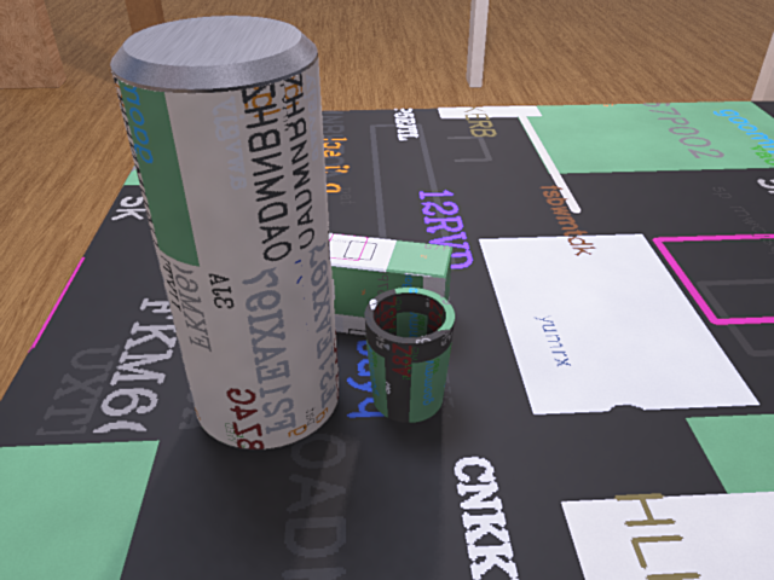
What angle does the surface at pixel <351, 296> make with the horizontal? 90°.
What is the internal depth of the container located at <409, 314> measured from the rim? 38 mm.
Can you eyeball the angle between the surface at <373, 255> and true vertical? 90°.
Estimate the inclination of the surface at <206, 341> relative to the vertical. 0°.
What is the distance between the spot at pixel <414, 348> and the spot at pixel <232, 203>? 80 mm.
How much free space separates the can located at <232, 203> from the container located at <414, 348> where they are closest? 10 mm.
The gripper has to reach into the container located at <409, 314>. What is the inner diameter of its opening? 26 mm.
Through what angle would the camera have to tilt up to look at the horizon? 36°.
